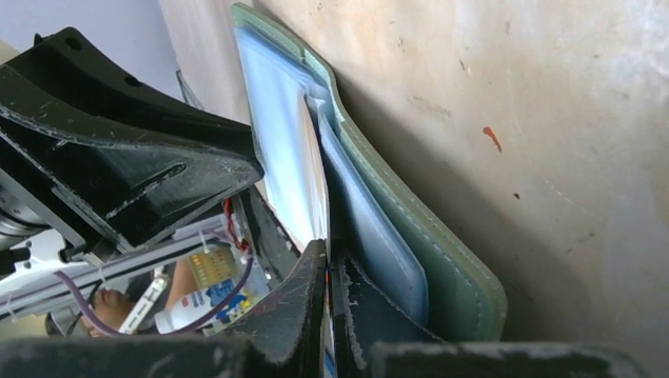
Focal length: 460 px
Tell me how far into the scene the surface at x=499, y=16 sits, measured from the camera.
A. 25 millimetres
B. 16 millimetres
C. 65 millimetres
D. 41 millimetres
C. 65 millimetres

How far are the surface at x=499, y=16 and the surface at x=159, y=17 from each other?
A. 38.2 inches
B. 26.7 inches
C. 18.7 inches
B. 26.7 inches

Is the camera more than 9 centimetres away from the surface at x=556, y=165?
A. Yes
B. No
B. No

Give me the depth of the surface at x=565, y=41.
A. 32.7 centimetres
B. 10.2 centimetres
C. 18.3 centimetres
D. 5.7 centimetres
D. 5.7 centimetres

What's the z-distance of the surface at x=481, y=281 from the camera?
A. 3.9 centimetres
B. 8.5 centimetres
B. 8.5 centimetres

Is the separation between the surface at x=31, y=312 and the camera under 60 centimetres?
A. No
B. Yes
A. No

